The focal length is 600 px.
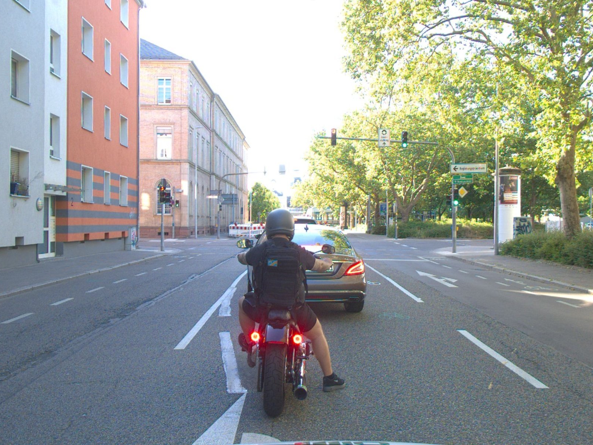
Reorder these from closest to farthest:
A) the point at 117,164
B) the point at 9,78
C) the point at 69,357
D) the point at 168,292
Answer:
the point at 69,357, the point at 168,292, the point at 9,78, the point at 117,164

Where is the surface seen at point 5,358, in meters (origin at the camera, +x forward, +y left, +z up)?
(6.99, 3.35, -1.50)

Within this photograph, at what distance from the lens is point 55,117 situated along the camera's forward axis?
21354 millimetres

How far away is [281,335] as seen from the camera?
4568 millimetres

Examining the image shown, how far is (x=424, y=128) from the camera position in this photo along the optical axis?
49.4m

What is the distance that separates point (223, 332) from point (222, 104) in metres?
58.0

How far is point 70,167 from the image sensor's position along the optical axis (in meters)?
22.1

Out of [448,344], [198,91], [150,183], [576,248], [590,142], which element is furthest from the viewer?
[198,91]

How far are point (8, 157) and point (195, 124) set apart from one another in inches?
1371

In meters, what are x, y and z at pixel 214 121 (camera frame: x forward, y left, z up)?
(60.86, 8.32, 9.78)

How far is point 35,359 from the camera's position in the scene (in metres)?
6.98

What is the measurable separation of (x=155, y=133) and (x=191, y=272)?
32169 millimetres

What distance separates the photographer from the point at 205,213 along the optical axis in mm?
57395

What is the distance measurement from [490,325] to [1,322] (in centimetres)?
763

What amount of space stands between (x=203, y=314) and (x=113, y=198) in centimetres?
1870

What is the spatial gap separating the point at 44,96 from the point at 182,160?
1117 inches

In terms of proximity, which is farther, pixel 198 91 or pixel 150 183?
pixel 198 91

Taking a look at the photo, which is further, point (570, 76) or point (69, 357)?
point (570, 76)

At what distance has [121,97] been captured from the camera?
93.2 feet

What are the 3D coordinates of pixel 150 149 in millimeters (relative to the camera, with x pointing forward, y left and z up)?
(48362, 11725, 5605)

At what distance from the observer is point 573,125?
815 inches

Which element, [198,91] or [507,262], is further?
[198,91]

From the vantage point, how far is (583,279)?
15.7 meters
